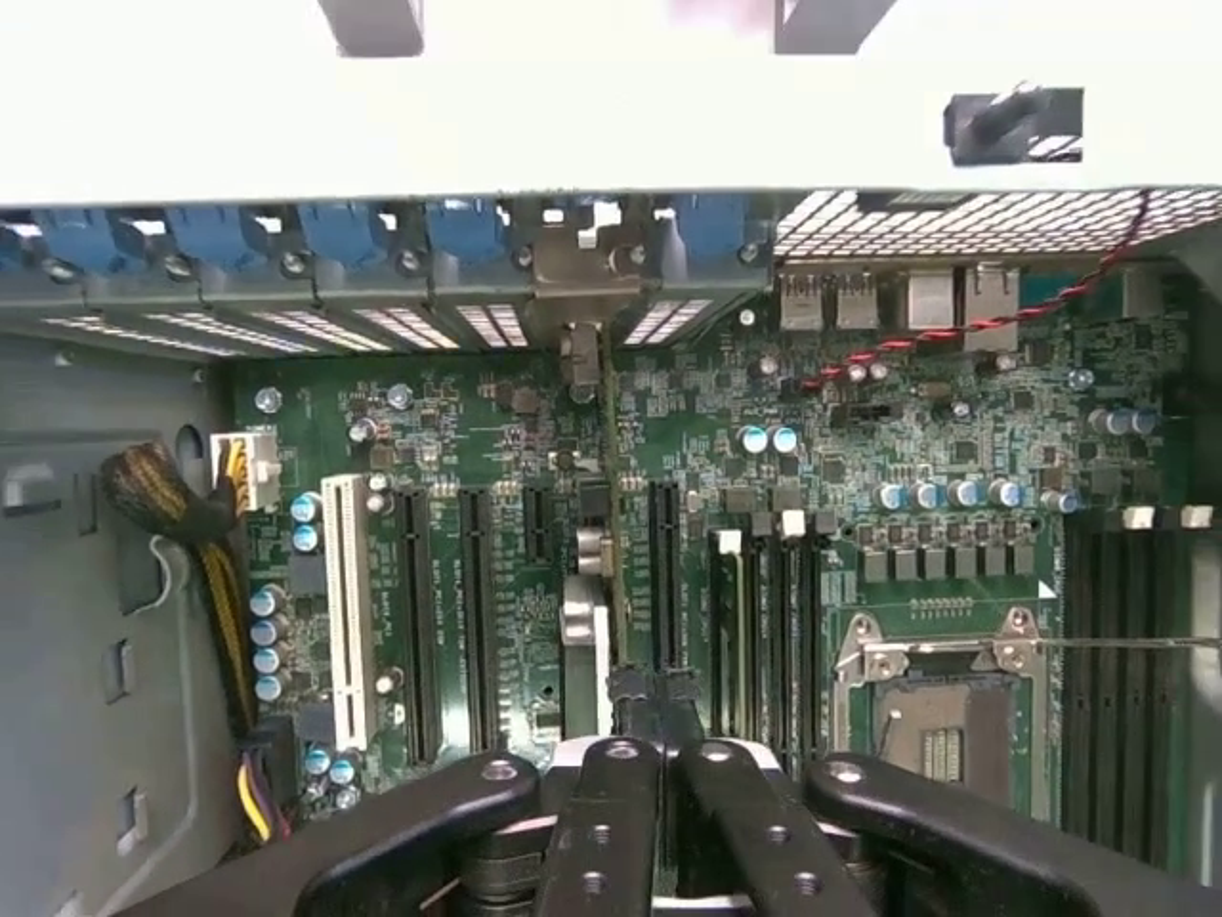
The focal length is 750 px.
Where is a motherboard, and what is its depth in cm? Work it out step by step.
Position in the image: (837, 545)
Edges: (248, 545), (1067, 549)
Apparent size = sqrt((1067 - 248)**2 + (549 - 545)**2) = 819 px
True size ~ 27.7 cm
Depth = focal length * true size / apparent size = 750 * 27.7 / 819 = 25.4 cm
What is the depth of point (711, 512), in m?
0.251
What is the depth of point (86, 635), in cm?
17.4
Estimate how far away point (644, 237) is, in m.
0.136
